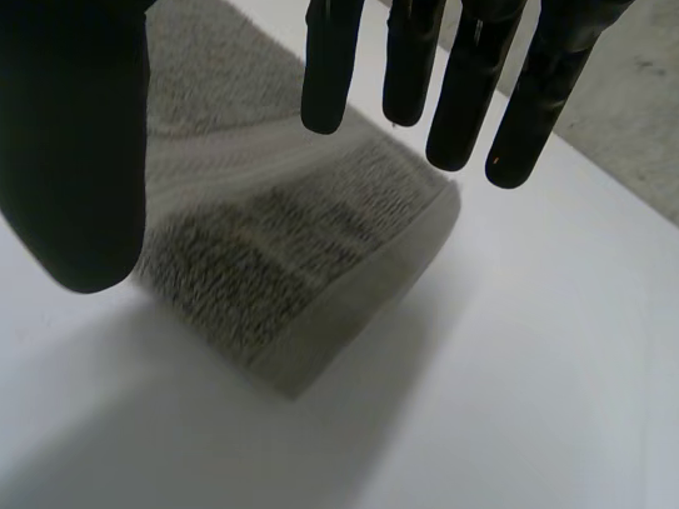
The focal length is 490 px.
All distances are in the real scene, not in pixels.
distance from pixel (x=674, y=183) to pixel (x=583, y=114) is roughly 12.3 centimetres
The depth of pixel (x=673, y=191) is 54.8 centimetres.
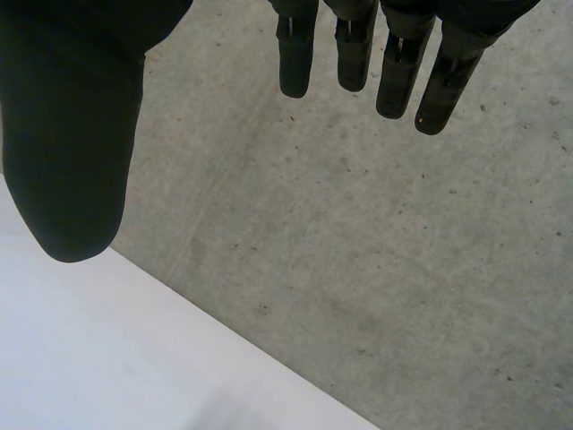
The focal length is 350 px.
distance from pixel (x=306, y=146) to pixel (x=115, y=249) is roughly 47.2 centimetres
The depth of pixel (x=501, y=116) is 60.5 centimetres.
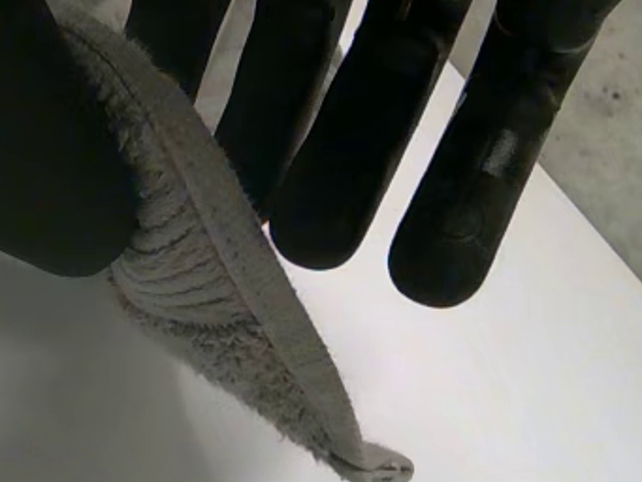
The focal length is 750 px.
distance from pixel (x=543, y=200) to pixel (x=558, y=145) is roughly 7.2 centimetres
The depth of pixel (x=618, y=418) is 47.7 centimetres.
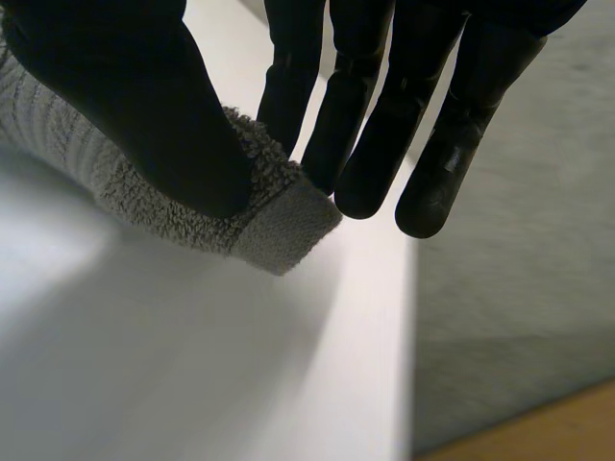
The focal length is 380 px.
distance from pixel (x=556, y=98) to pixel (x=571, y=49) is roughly 6.3 centimetres
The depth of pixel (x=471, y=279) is 69.2 centimetres.
